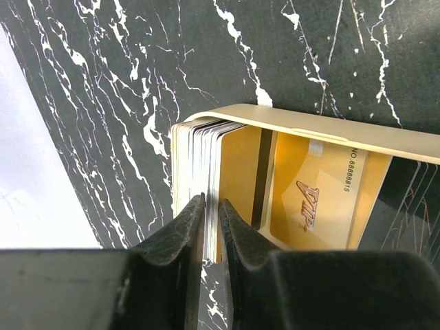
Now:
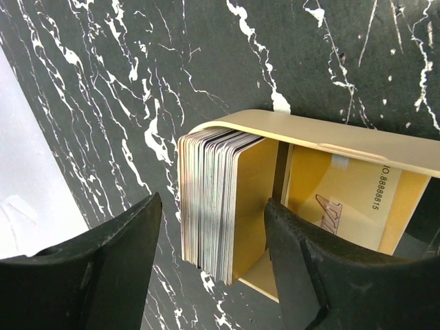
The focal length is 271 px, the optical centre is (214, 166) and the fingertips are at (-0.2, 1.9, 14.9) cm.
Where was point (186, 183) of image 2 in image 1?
[178, 168]
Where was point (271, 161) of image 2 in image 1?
[255, 146]
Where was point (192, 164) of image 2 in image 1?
[183, 149]
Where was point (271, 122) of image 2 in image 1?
[252, 113]
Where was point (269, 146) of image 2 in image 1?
[252, 133]
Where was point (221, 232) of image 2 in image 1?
[208, 210]
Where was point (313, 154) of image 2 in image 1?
[292, 142]
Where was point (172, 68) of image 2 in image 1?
[169, 68]
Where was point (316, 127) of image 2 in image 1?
[291, 117]
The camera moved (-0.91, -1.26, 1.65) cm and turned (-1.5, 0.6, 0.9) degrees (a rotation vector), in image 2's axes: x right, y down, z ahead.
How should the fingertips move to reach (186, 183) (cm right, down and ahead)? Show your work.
Match in image 1: (178, 168)
Lens distortion: small
Corrected for the turn = (178, 168) rotated by (1.5, -0.6, -0.9) degrees = (175, 161)
Disparity in y = 161 - 183 = -22 px
Pixels from centre = 161 - 166 = -5 px
Depth = (focal length * move down - pixels from centre * move ahead) / disparity = (271 * (-1.26) - (-5) * 1.65) / (-22) = (-341.46 - (-8.25)) / (-22) = -333.21 / (-22) = 15.1 cm
Right of the camera = (x - centre x) * depth / focal length = (186 - 214) * 15.1 / 271 = -1.6 cm
Down from the camera = (y - centre y) * depth / focal length = (183 - 166) * 15.1 / 271 = 0.9 cm
From the fingertips = (right, down, depth) - fingertips = (-1.6, 0.9, 15.1) - (-0.2, 1.9, 14.9) = (-1.4, -1.0, 0.2) cm
Between the fingers? maybe
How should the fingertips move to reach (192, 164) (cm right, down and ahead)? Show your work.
Match in image 1: (183, 149)
Lens distortion: small
Corrected for the turn = (183, 149) rotated by (1.5, -0.6, -0.9) degrees = (180, 142)
Disparity in y = 142 - 164 = -22 px
Pixels from centre = 142 - 166 = -24 px
Depth = (focal length * move down - pixels from centre * move ahead) / disparity = (271 * (-1.26) - (-24) * 1.65) / (-22) = (-341.46 - (-39.6)) / (-22) = -301.86 / (-22) = 13.7 cm
Right of the camera = (x - centre x) * depth / focal length = (192 - 214) * 13.7 / 271 = -1.1 cm
Down from the camera = (y - centre y) * depth / focal length = (164 - 166) * 13.7 / 271 = -0.1 cm
From the fingertips = (right, down, depth) - fingertips = (-1.1, -0.1, 13.7) - (-0.2, 1.9, 14.9) = (-0.9, -2.0, -1.2) cm
Between the fingers? no
